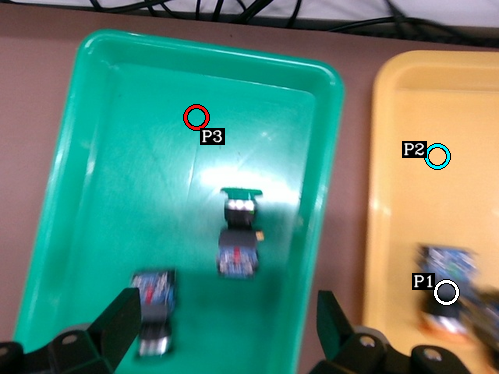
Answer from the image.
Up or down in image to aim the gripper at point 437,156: up
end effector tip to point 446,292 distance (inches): 7.8
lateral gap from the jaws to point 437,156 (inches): 7.4 right
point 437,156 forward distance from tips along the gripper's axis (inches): 5.0
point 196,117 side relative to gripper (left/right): left
